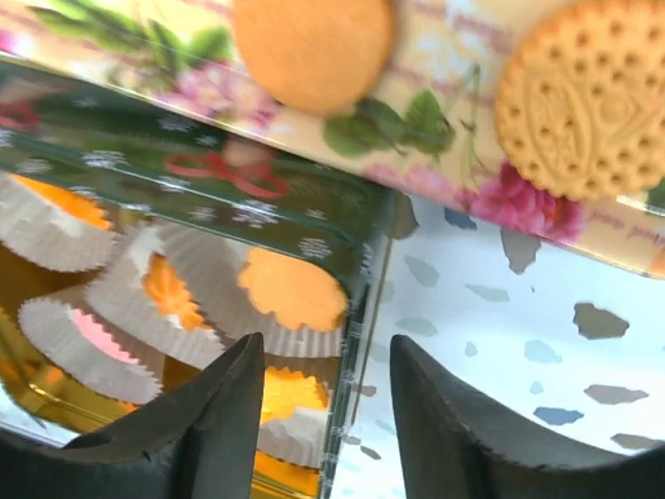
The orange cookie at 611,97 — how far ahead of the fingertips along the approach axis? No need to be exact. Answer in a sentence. Moving straight along its axis, the tool tip reaches the level of the orange cookie at 611,97 after 2 cm.
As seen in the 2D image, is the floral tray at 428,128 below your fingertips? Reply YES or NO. NO.
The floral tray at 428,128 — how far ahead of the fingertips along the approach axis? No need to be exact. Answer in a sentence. Moving straight along its axis, the tool tip reaches the level of the floral tray at 428,128 after 3 cm.
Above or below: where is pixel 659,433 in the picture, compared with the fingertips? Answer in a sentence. Pixel 659,433 appears below the fingertips in the picture.
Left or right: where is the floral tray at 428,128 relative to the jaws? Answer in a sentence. In the photo, the floral tray at 428,128 is found to the right of the gripper.
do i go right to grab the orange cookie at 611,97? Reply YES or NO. YES
